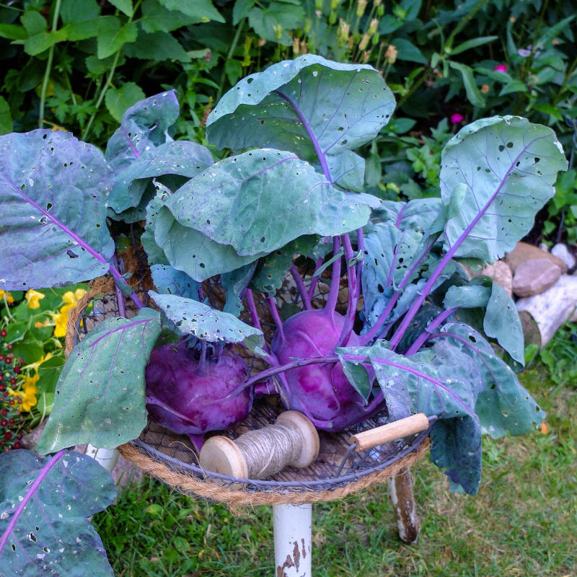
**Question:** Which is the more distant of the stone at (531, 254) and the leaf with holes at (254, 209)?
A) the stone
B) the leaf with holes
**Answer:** A) the stone

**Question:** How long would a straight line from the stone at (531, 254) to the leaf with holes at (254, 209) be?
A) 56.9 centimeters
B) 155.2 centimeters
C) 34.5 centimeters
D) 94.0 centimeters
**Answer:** D) 94.0 centimeters

